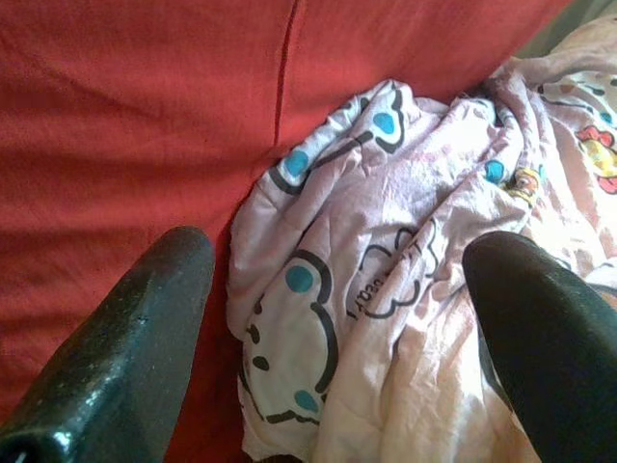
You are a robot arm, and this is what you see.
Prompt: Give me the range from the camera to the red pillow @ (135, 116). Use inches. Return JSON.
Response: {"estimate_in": 7}

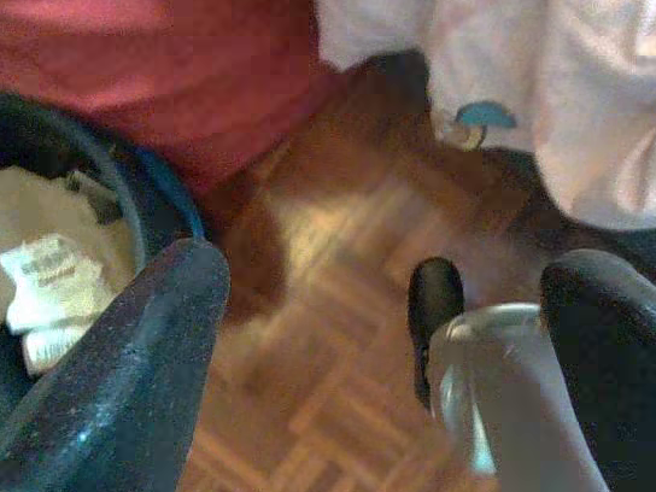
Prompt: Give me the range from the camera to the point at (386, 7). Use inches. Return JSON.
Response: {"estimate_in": 13}

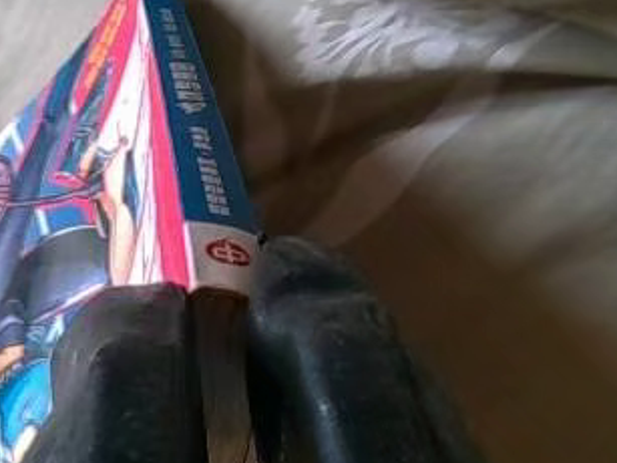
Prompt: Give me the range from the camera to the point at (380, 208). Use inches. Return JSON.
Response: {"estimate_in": 8}

